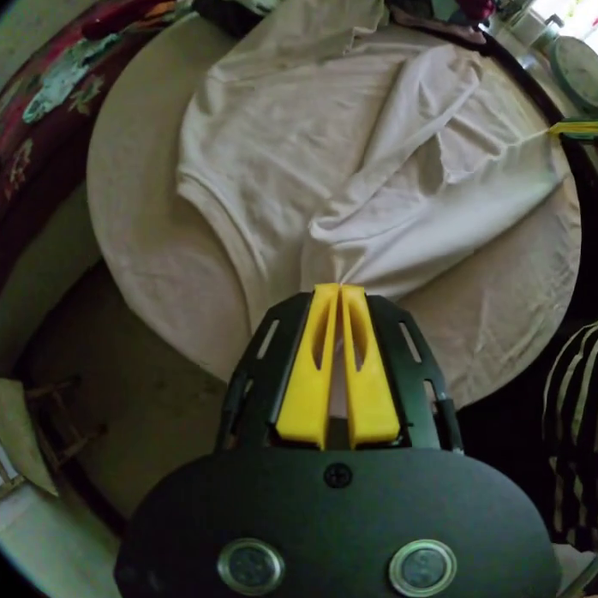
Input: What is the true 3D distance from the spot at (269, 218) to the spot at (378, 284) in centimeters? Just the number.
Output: 12.0
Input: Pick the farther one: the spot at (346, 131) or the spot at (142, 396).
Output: spot at (142, 396)
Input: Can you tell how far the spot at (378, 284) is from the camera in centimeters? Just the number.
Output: 21.8
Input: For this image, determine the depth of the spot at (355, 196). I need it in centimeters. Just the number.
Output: 21.6
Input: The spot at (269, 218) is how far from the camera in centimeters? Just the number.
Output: 22.0
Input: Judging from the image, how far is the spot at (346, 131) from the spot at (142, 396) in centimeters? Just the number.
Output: 117.7
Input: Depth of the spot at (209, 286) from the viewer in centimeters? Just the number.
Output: 21.7
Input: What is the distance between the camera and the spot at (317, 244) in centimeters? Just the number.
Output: 20.5
